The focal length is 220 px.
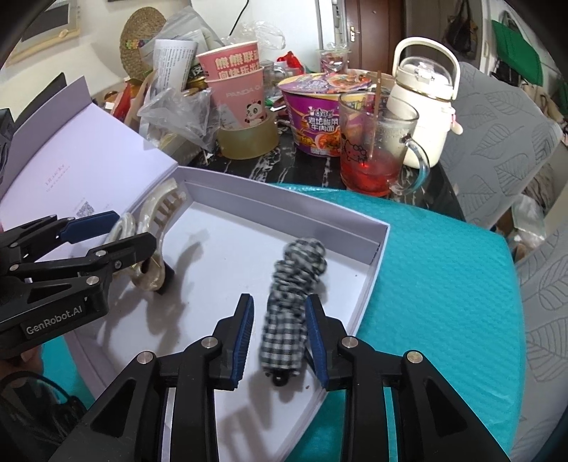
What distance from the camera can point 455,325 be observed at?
0.436ft

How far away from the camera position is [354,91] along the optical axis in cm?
20.5

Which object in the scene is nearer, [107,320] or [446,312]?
[446,312]

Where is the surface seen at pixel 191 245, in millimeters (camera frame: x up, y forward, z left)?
(-3, 217, 92)

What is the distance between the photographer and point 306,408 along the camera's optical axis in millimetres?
119

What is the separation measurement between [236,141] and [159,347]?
28.4 centimetres

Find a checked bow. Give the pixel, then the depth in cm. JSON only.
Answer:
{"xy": [291, 306], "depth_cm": 14.2}

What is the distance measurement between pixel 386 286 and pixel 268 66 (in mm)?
516

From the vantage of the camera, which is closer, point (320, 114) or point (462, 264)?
point (462, 264)

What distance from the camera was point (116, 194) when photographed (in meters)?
0.178

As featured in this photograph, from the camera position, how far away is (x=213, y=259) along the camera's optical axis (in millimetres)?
203

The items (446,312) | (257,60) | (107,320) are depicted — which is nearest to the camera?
(446,312)

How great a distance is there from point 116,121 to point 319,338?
1.071ft

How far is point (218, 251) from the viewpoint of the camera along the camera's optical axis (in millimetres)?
208

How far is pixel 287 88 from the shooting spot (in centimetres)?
23.8

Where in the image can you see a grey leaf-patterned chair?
(504, 149)

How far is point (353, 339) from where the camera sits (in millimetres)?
77

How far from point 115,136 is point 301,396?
0.332 meters

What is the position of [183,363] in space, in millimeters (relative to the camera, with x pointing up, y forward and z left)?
(-43, 64, 34)

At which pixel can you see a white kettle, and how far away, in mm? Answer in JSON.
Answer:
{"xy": [422, 107], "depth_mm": 186}
